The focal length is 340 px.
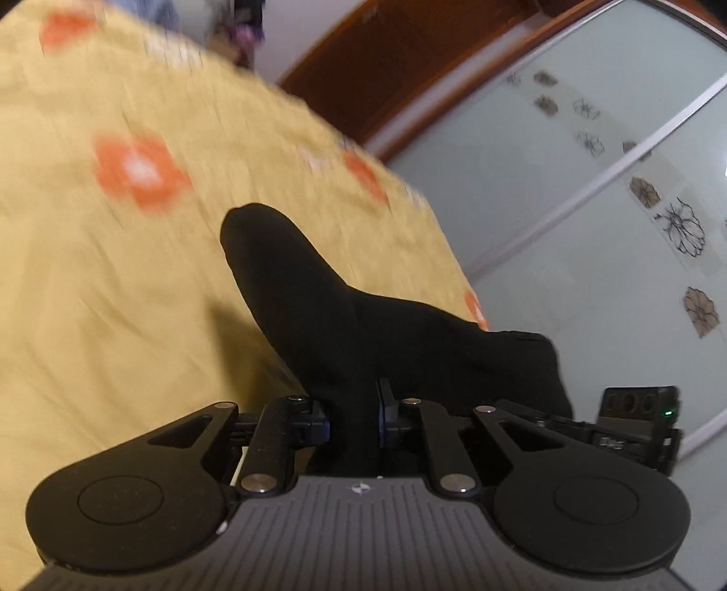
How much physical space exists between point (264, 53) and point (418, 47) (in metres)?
1.077

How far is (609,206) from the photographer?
0.751 meters

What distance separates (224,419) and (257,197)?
0.280 m

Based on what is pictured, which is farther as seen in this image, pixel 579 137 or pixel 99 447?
pixel 579 137

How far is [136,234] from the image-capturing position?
192 millimetres

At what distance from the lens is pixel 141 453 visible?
0.061m

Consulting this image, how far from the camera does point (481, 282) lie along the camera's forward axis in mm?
1003

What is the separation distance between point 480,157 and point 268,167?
3.381ft

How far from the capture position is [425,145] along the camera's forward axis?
1365mm

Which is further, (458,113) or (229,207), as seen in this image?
(458,113)

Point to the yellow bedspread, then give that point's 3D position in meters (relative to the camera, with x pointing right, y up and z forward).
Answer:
(114, 282), at (-0.149, 0.014, 0.166)

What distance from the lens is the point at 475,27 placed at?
176.0 cm

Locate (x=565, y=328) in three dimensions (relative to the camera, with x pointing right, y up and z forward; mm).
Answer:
(543, -58, 777)

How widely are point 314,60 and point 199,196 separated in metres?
2.208

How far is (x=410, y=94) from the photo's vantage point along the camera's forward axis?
2.203m

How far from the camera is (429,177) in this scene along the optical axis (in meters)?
1.293

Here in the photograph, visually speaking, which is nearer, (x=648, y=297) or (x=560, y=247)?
(x=648, y=297)

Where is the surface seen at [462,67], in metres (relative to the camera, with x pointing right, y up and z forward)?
(0.769, 1.786, 2.003)
